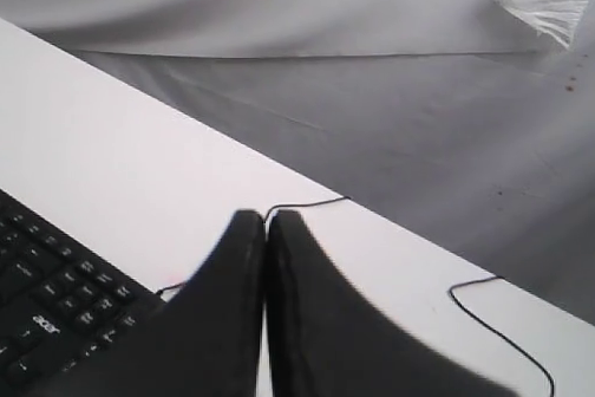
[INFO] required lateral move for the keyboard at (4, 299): Left.
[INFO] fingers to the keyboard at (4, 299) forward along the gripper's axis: 25.1 cm.
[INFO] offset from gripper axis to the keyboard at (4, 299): 18.2 cm to the left / 19.5 cm down.
